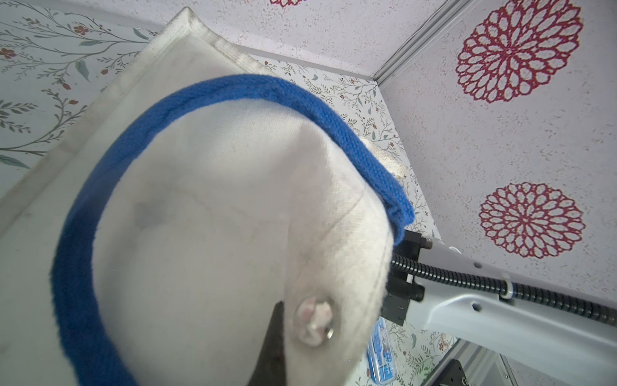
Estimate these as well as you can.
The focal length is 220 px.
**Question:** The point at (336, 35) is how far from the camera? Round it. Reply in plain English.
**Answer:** From where the picture was taken, the point at (336, 35) is about 56 cm away.

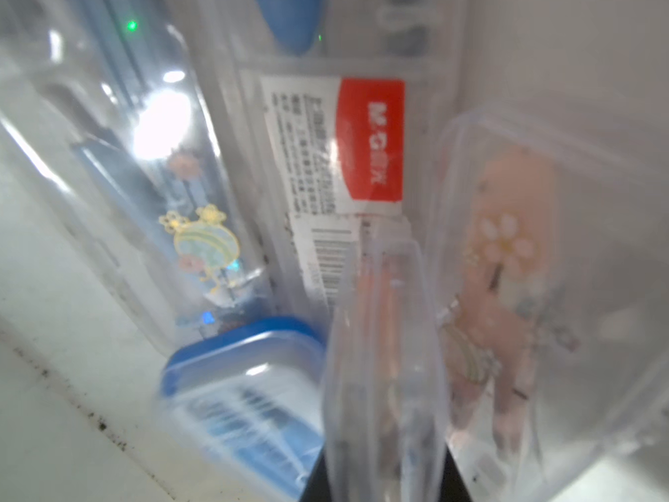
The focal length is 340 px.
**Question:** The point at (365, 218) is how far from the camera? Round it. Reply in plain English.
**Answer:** From where the picture was taken, the point at (365, 218) is about 9 cm away.

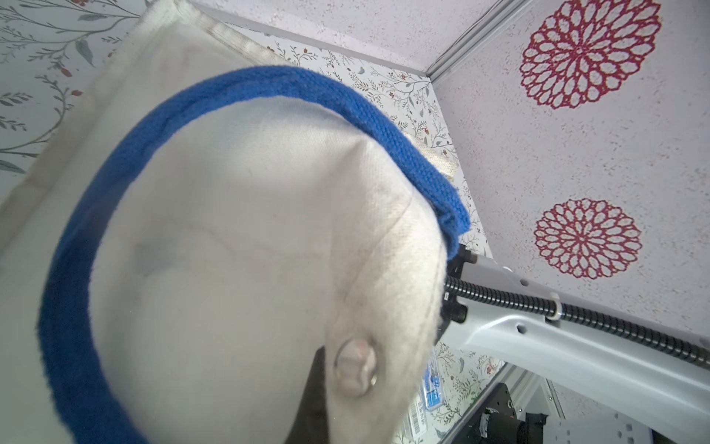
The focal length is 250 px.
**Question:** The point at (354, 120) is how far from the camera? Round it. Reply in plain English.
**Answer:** From where the picture was taken, the point at (354, 120) is about 11 cm away.

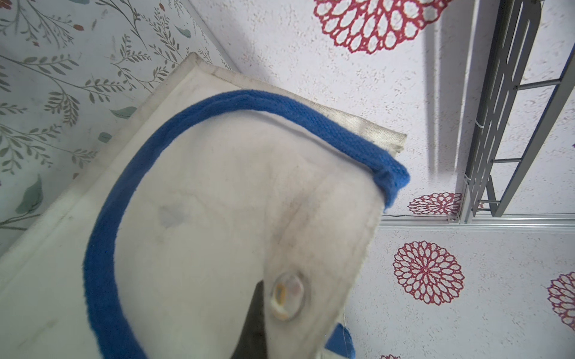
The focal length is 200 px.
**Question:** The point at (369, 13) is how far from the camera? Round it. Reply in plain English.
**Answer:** From where the picture was taken, the point at (369, 13) is about 32 cm away.

